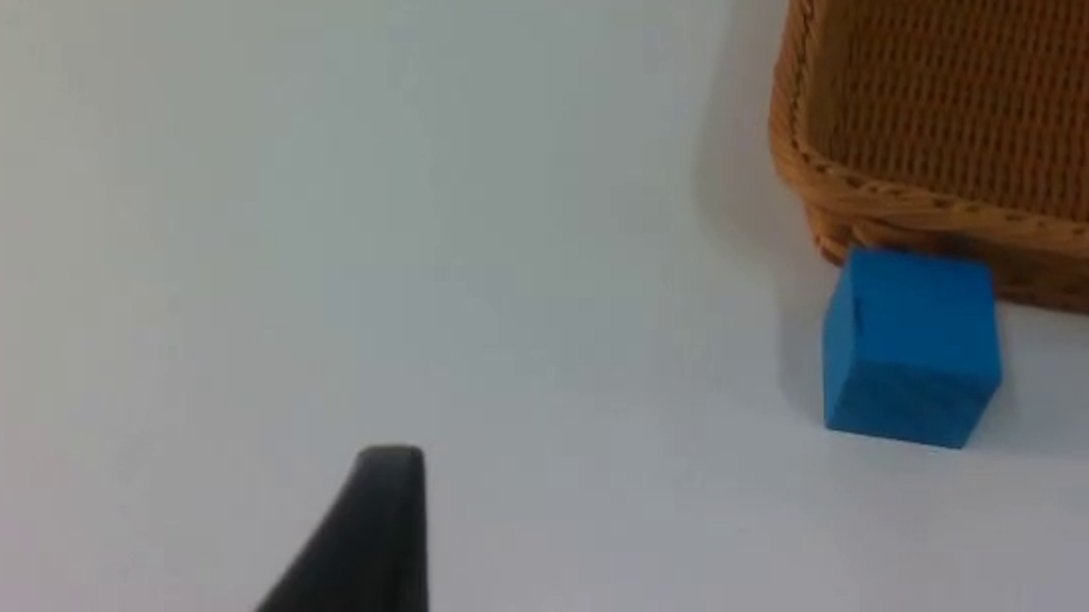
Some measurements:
How wide do my fingers need to spread to hold the blue cube at pixel (910, 327) in mm? A rough figure will do. Use a full sentence. Measured across, the blue cube at pixel (910, 327) comes to 63 millimeters.
I'm trying to figure out if the blue cube at pixel (910, 327) or the basket at pixel (932, 104) is closer to the camera. Which? Use a full sentence. The blue cube at pixel (910, 327) and the basket at pixel (932, 104) differ in depth, and the closer of them is the blue cube.
What distance is there between the basket at pixel (932, 104) and the blue cube at pixel (910, 327) in mm? A rough figure will do. Use a full sentence. The Euclidean distance from the basket at pixel (932, 104) to the blue cube at pixel (910, 327) measures 163 millimeters.
